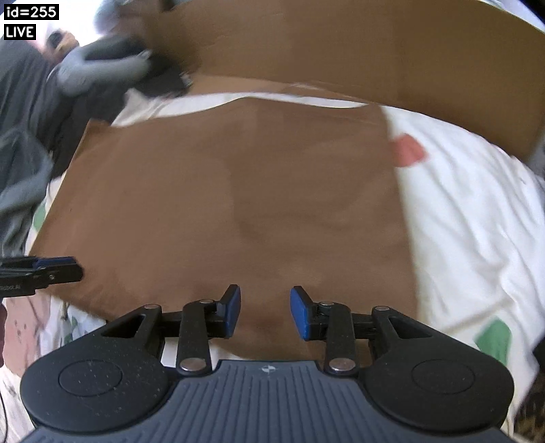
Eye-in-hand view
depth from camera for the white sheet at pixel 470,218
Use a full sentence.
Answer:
The white sheet at pixel 470,218 sits 8.3 inches from the camera.
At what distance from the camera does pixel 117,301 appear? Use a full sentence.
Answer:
The distance between the camera and pixel 117,301 comes out to 8.8 inches.
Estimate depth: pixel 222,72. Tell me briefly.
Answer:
From the lens, pixel 222,72 is about 20.7 inches away.
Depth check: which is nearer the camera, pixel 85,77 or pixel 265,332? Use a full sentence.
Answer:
Between pixel 85,77 and pixel 265,332, the one closer to the camera is pixel 265,332.
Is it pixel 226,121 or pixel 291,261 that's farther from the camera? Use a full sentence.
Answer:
In this photo, of pixel 226,121 and pixel 291,261, the more distant one is pixel 226,121.
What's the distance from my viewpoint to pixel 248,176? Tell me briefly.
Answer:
Pixel 248,176 is at a depth of 11.0 inches.
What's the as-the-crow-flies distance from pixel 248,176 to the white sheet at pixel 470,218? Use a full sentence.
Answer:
As the crow flies, pixel 248,176 to the white sheet at pixel 470,218 is 10.0 inches.
